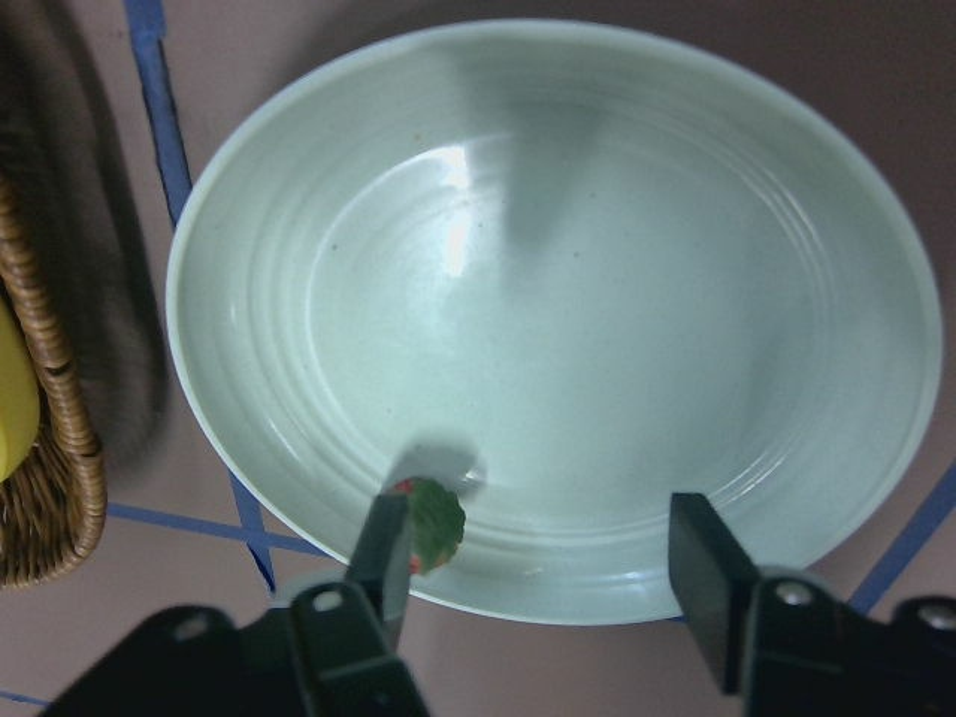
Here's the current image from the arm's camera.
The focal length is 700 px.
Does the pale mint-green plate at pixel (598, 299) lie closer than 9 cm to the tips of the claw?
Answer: yes
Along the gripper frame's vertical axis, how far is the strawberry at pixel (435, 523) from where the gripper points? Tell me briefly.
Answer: You'd move 2.7 cm down.
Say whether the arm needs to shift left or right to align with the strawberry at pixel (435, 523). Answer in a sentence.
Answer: To line up with the strawberry at pixel (435, 523), the gripper must shift left.
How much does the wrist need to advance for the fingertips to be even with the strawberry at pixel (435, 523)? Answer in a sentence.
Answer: Along the gripper's pointing direction, the strawberry at pixel (435, 523) lies ahead of the fingertips by 5.8 cm.
